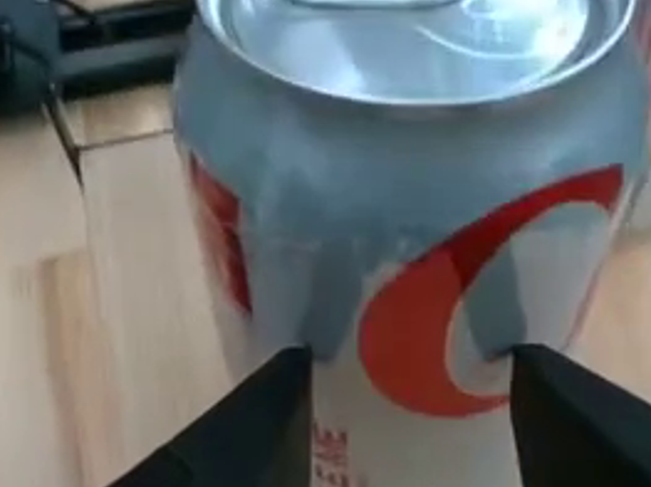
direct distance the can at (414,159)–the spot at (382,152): 0.4 cm
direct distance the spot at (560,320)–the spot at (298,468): 4.9 cm
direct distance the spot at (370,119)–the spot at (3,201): 41.7 cm
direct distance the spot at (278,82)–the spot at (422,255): 2.7 cm
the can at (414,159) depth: 9.4 cm
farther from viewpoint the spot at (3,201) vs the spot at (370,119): the spot at (3,201)
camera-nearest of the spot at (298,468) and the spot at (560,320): the spot at (298,468)
